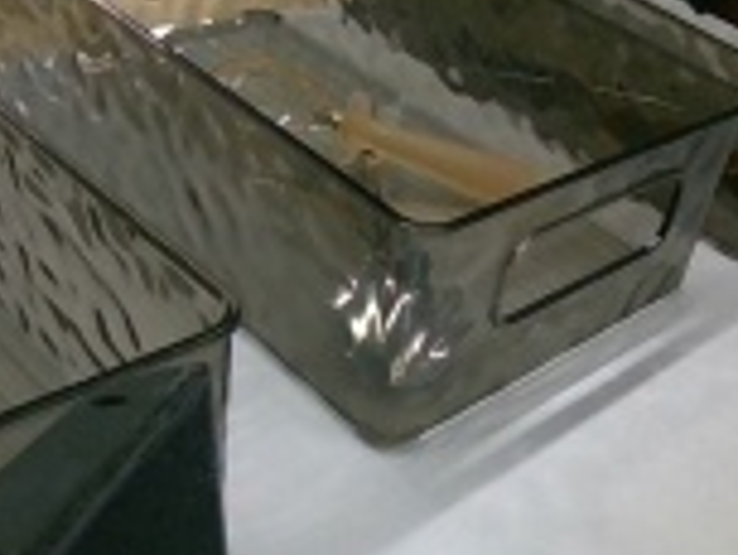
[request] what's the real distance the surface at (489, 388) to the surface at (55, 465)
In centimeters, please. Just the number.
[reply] 23.9
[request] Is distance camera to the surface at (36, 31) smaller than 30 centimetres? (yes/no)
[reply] no
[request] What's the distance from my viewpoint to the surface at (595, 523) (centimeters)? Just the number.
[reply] 27.9
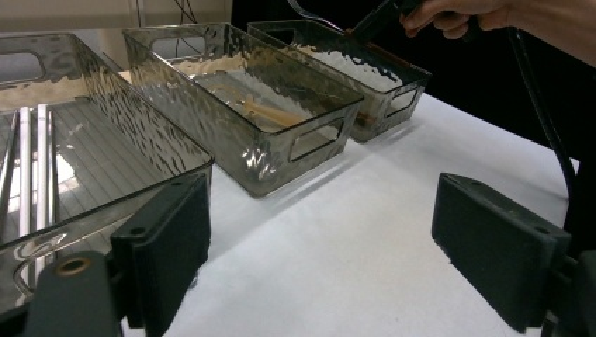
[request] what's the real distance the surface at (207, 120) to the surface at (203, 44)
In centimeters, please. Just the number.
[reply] 21.2
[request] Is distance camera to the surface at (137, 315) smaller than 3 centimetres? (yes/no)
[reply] no
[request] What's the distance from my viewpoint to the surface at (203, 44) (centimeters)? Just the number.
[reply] 45.2
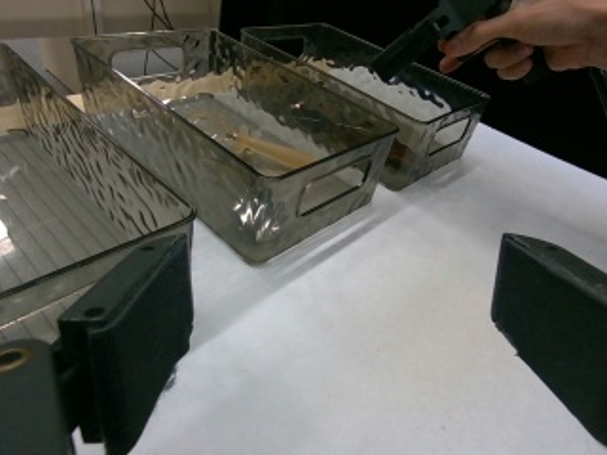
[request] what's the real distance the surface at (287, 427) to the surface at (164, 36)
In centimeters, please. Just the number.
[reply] 39.0
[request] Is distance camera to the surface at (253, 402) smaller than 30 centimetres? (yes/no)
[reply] yes
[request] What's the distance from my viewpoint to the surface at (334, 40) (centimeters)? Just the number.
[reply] 57.0
